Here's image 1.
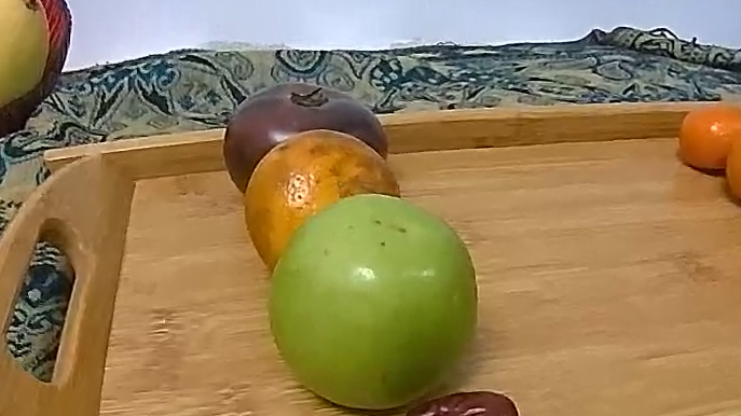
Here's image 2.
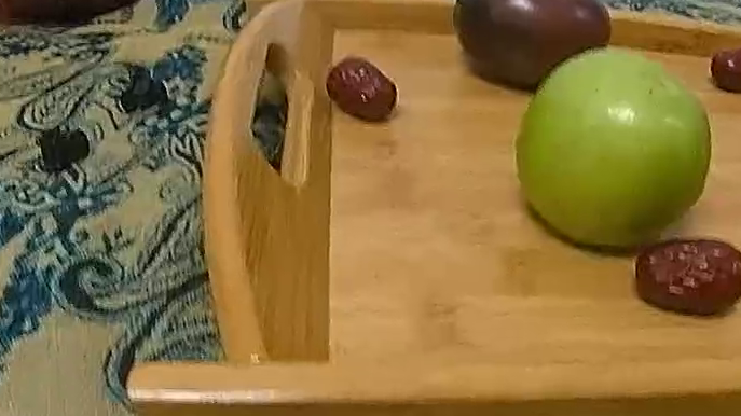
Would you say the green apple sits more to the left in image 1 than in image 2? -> Yes
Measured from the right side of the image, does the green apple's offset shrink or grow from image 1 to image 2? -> Shrink
